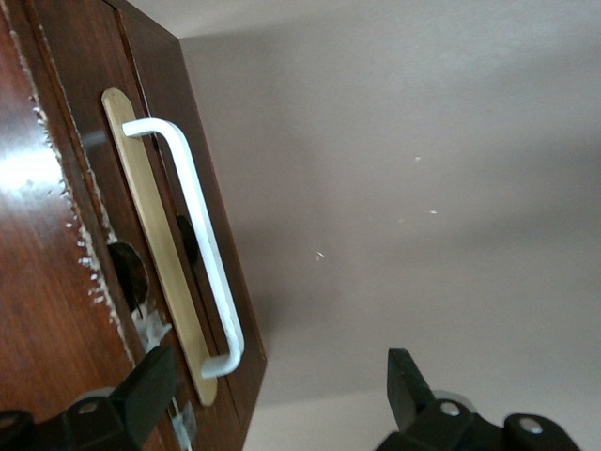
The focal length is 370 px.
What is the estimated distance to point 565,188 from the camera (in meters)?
0.35

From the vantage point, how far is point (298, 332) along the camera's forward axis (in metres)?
0.40

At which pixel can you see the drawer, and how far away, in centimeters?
(168, 244), 23.4 centimeters

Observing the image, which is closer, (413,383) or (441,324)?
(413,383)

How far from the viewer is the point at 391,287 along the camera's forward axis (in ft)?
1.25

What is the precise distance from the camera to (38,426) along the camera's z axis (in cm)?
10.3

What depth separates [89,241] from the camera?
167 millimetres

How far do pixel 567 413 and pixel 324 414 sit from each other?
267 millimetres

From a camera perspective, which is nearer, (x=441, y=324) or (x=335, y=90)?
(x=335, y=90)

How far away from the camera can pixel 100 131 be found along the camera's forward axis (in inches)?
7.53

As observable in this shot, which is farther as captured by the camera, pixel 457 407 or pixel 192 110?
pixel 192 110

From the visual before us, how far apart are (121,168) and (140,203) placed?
22mm

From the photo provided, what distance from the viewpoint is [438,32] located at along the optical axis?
32.7 centimetres

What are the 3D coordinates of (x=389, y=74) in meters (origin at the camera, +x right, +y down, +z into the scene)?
(0.080, -0.144, 0.338)

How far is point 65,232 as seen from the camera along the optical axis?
163mm

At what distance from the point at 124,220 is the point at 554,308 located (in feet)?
1.34

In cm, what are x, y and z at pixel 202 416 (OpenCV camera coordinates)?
(-6.5, 12.0, 23.2)

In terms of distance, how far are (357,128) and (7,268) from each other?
28.7 cm
